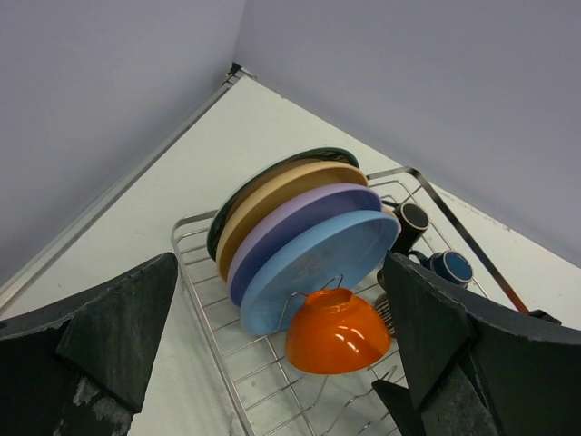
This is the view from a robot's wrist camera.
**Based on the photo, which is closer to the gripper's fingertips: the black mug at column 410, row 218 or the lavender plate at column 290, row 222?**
The lavender plate.

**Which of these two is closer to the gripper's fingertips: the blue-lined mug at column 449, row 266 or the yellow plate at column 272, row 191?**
The yellow plate.

